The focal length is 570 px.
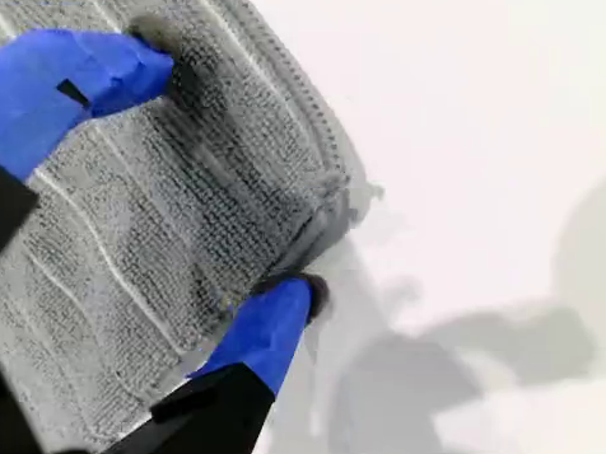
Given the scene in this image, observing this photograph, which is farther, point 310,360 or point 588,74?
point 310,360

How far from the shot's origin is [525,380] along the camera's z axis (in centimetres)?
13.2

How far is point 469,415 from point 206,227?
8.7 centimetres

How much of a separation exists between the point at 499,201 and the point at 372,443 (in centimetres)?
7.6

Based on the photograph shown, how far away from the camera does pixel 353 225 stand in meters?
0.146

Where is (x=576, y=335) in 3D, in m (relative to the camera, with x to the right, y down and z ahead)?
(0.060, 0.024, 0.123)

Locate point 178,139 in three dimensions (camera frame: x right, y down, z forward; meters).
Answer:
(-0.034, -0.024, 0.163)

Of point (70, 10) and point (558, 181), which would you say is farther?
point (70, 10)

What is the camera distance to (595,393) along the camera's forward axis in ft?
0.405

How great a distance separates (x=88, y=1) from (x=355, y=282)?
107 millimetres

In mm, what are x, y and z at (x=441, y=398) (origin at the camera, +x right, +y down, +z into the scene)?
(35, 44, 144)

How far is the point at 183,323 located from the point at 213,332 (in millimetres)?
11

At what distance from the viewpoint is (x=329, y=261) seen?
152mm

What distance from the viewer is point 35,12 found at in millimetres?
175

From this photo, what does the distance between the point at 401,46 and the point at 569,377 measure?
8.4cm

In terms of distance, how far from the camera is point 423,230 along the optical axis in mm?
136

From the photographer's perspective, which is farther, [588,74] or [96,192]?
[96,192]

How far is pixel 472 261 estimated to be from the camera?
0.132m

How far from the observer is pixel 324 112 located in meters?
0.141

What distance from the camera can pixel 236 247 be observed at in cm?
16.4

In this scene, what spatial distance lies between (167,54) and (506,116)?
0.293ft
